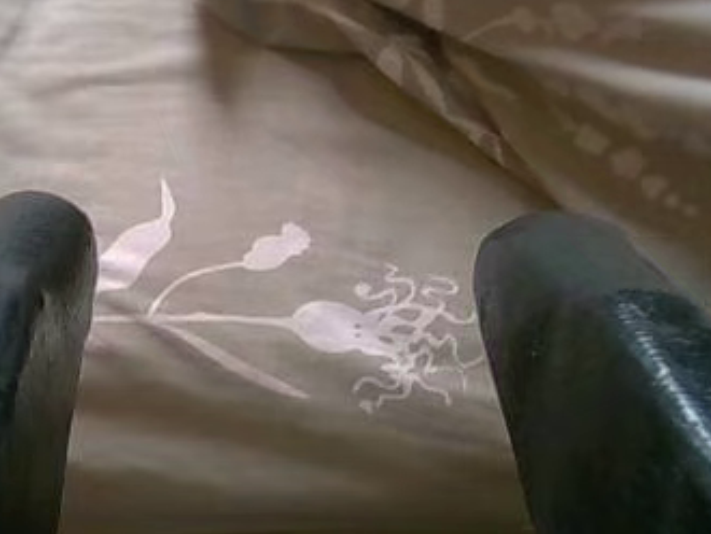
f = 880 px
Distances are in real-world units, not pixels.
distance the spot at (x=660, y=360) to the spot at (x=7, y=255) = 0.057 m
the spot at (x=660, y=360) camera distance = 0.070 m
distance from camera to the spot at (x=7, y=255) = 0.079 m
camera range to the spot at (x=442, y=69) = 0.378 m
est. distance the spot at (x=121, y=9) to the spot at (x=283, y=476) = 0.225 m
